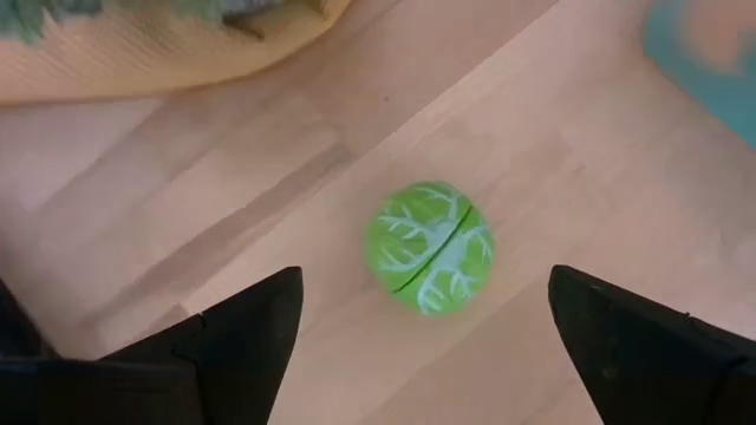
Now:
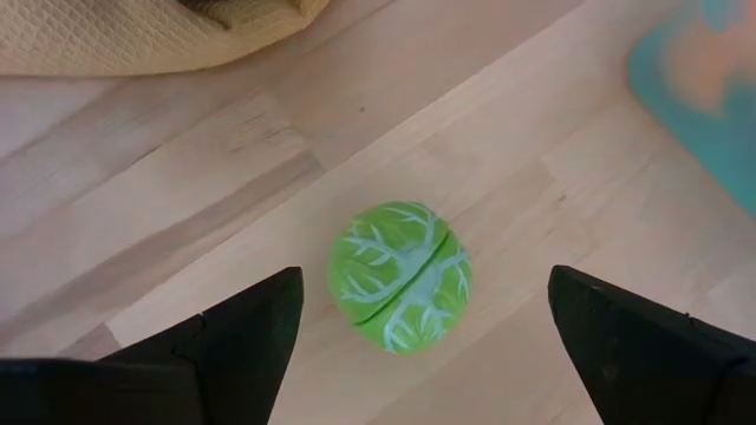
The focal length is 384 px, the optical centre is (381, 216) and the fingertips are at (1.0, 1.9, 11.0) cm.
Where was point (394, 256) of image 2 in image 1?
[423, 230]
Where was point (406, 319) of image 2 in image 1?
[437, 284]
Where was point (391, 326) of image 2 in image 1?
[424, 291]
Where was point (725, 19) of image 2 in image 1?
out of view
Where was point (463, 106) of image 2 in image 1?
[480, 89]
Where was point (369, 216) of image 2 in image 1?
[399, 196]
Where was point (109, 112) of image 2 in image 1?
[165, 122]
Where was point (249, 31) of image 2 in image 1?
[279, 39]
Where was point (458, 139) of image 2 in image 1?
[477, 120]
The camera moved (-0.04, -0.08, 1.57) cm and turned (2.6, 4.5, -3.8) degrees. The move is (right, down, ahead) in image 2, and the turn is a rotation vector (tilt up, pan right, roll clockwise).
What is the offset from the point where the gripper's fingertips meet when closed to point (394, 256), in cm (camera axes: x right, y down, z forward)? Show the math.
Same point in image 1: (423, 230)
Lens distortion: small
Without the rotation = (423, 230) rotated by (-2.6, -4.5, 3.8) degrees = (391, 249)
Parallax in y = 249 − 256 = -7 px, too small to triangulate
Depth ≈ 11.8 cm
Right of the camera = (x − centre x) × depth ÷ focal length = (394 − 381) × 11.8 ÷ 384 = 0.4 cm
Down from the camera = (y − centre y) × depth ÷ focal length = (256 − 216) × 11.8 ÷ 384 = 1.2 cm
From the fingertips = (right, down, depth) − fingertips = (0.4, 1.2, 11.8) − (1.0, 1.9, 11.0) = (-0.6, -0.7, 0.8) cm
Between the fingers? maybe
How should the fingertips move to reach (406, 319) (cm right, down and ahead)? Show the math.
Same point in image 1: (437, 284)
Lens distortion: small
Without the rotation = (437, 284) rotated by (-2.6, -4.5, 3.8) degrees = (402, 304)
Parallax in y = 304 − 319 = -15 px
Pixels from centre = 304 − 216 = 88 px
Depth = (focal length × move down − pixels from centre × move ahead) ÷ parallax = (384 × (-0.08) − 88 × 1.57) ÷ (-15) = (-30.72 − 138.16) ÷ (-15) = -168.88 ÷ (-15) = 11.3 cm
Right of the camera = (x − centre x) × depth ÷ focal length = (406 − 381) × 11.3 ÷ 384 = 0.7 cm
Down from the camera = (y − centre y) × depth ÷ focal length = (319 − 216) × 11.3 ÷ 384 = 3.0 cm
From the fingertips = (right, down, depth) − fingertips = (0.7, 3.0, 11.3) − (1.0, 1.9, 11.0) = (-0.3, 1.1, 0.3) cm
Between the fingers? maybe
